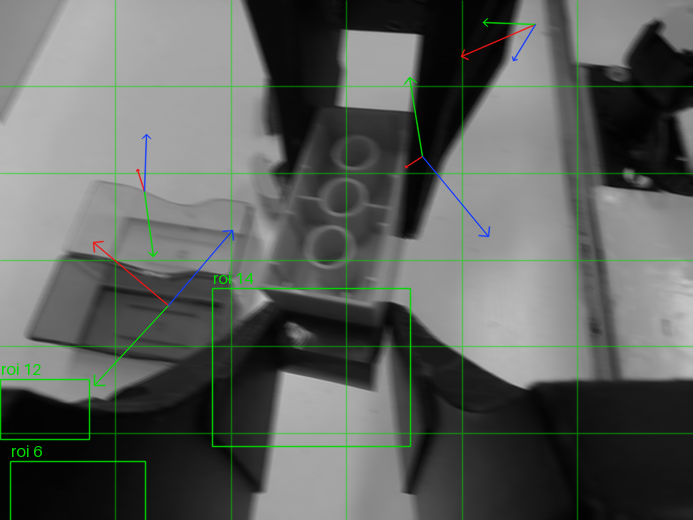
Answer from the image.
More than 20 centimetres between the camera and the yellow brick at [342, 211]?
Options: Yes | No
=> No
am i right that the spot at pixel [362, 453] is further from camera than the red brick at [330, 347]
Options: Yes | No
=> Yes
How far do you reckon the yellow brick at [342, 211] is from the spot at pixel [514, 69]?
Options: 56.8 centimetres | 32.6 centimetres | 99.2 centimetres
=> 56.8 centimetres
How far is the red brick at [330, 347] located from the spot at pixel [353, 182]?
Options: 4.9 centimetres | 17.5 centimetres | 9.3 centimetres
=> 4.9 centimetres
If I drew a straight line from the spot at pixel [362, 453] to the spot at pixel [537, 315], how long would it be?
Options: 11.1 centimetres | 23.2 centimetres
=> 23.2 centimetres
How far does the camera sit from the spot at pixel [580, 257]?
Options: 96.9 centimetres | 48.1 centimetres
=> 48.1 centimetres
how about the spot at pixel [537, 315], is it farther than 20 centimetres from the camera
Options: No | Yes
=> Yes
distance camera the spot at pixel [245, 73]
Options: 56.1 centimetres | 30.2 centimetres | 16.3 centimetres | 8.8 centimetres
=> 56.1 centimetres
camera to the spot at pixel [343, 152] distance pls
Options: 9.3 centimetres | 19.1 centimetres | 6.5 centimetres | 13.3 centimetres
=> 13.3 centimetres
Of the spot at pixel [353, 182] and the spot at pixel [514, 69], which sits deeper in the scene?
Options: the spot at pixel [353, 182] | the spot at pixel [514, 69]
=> the spot at pixel [514, 69]
